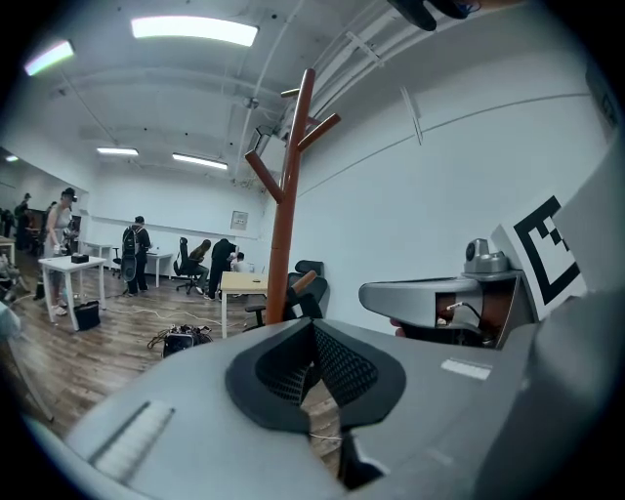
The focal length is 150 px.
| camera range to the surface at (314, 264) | 1.57 m. |
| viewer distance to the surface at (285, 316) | 0.23 m. |
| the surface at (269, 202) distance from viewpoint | 4.10 m. |
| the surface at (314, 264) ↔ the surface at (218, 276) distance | 2.21 m. |
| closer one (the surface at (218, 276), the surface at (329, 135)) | The surface at (329, 135). |
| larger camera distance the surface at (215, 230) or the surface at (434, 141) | The surface at (215, 230). |
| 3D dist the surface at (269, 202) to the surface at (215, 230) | 1.81 m. |
